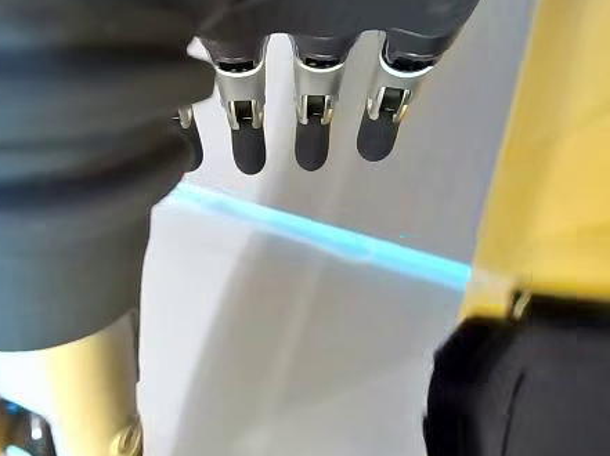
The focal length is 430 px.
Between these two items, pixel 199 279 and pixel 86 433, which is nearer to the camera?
pixel 86 433

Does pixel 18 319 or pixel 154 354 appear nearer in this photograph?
pixel 18 319

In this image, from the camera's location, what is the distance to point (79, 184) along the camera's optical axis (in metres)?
0.060

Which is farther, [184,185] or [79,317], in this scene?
[184,185]

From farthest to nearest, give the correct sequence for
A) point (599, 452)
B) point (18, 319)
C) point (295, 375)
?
point (295, 375), point (599, 452), point (18, 319)

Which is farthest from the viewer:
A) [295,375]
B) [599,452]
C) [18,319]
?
[295,375]

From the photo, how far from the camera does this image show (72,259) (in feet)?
0.221

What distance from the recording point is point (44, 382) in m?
0.080

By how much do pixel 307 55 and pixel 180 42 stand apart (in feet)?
0.283

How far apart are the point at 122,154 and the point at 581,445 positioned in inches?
6.74

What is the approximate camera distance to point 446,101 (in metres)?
0.630

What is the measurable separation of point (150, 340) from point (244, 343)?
132mm

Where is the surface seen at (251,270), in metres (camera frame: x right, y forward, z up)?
(-0.076, 0.607, -0.059)

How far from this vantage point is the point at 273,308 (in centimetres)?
59.7

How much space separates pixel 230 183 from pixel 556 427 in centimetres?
53.1

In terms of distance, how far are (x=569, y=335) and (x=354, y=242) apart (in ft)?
1.448

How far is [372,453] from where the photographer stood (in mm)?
566

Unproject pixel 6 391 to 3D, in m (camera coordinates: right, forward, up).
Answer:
(-0.057, 0.081, -0.031)

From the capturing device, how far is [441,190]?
2.024ft

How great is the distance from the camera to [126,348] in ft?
0.290

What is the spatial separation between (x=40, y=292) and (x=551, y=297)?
0.632 ft

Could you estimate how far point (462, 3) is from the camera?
0.085 metres

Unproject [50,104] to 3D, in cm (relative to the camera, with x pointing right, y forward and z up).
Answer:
(-3.0, 5.0, 1.4)
